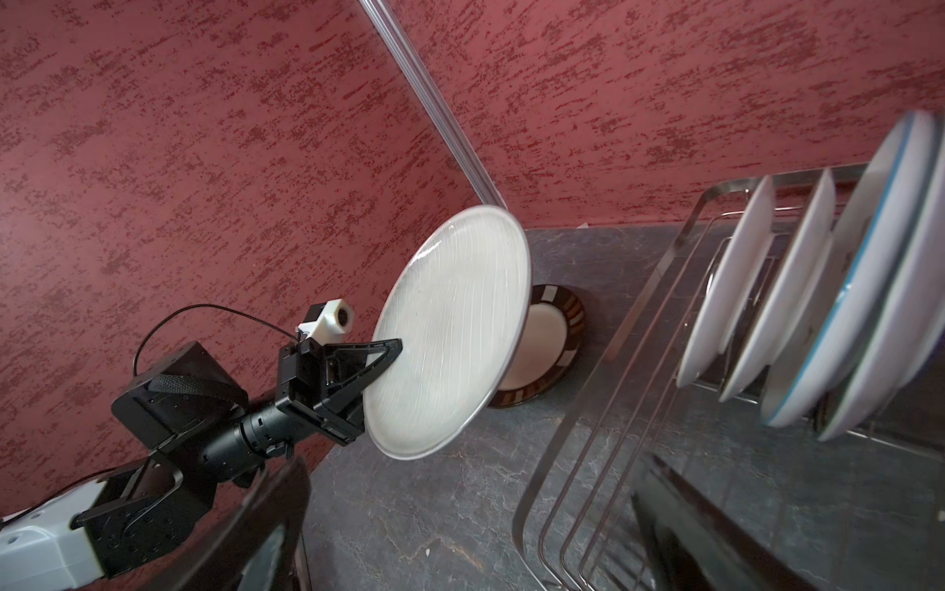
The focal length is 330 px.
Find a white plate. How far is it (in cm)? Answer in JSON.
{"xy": [449, 332], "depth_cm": 27.9}
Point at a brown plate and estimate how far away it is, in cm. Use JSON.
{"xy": [550, 347], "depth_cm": 48.3}
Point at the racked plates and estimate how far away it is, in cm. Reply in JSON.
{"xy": [798, 307], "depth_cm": 21.6}
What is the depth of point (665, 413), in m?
0.346
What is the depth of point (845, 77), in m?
0.320
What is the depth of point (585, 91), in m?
0.502
